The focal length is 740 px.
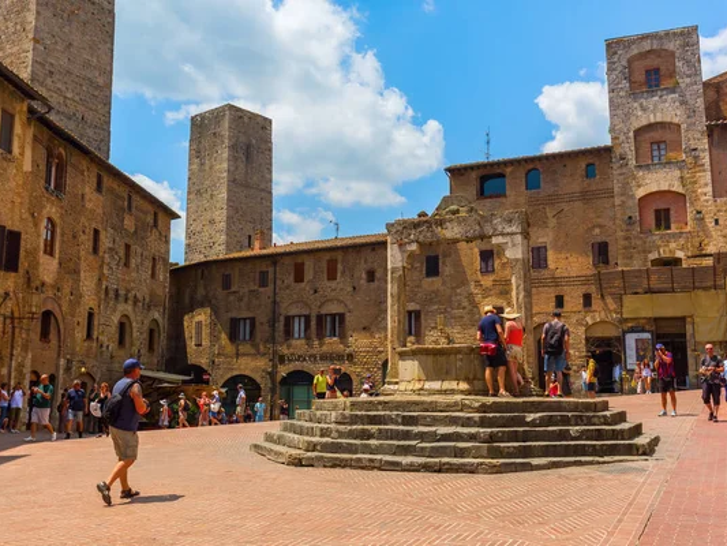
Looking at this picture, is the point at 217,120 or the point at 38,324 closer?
the point at 38,324

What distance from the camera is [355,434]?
36.2ft

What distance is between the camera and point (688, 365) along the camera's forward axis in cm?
3082

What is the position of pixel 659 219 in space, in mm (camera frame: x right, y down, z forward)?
(13139, -2392, 32999)

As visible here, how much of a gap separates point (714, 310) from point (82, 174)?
25916mm

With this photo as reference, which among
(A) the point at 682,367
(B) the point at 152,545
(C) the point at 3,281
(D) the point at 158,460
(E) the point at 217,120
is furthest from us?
(E) the point at 217,120

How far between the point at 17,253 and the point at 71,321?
17.7 ft

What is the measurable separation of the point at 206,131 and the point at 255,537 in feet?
157

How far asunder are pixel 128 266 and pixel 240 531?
27896 mm

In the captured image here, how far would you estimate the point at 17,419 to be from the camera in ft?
69.3

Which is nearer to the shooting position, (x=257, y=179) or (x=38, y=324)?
(x=38, y=324)

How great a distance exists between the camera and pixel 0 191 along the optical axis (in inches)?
853

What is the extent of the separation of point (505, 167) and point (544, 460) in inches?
1086

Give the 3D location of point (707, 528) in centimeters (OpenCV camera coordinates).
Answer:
(281, 209, 608)

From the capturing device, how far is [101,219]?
29901 mm

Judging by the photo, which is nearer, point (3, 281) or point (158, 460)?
point (158, 460)

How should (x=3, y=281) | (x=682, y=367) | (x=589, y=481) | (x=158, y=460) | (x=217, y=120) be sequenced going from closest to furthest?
(x=589, y=481)
(x=158, y=460)
(x=3, y=281)
(x=682, y=367)
(x=217, y=120)

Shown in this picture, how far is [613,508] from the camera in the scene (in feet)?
22.9

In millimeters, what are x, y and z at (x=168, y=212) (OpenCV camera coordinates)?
(-9860, -3067, 37210)

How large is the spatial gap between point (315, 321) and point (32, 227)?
17.2 meters

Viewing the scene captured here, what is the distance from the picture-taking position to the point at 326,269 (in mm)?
38602

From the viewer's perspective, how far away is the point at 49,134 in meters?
25.6

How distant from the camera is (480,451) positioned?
987 centimetres
